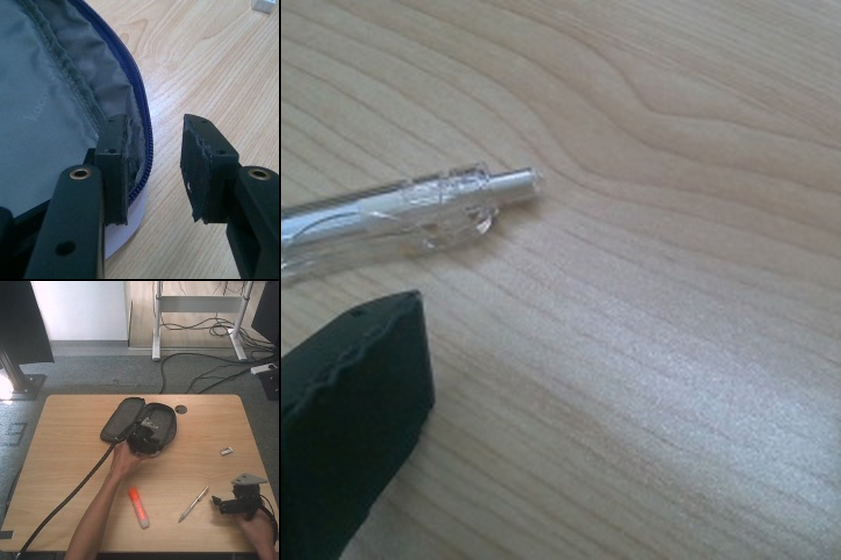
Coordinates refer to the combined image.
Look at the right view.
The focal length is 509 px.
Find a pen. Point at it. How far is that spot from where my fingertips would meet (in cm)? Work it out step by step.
Where the fingertips would meet: pixel (672, 309), depth ≈ 11.2 cm
Pen: pixel (338, 227), depth ≈ 10.5 cm
Forward = object depth − fingertip depth = 10.5 − 11.2 = -0.7 cm
Right of the fingertips ≈ -7.0 cm
Down from the fingertips ≈ -1.7 cm
Straight-line distance = √(forward² + right² + down²) = √((-0.7)² + (-7.0)² + (-1.7)²) = 7.2 cm
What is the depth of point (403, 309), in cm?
7.3
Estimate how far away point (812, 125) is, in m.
0.127
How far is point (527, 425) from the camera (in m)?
0.094
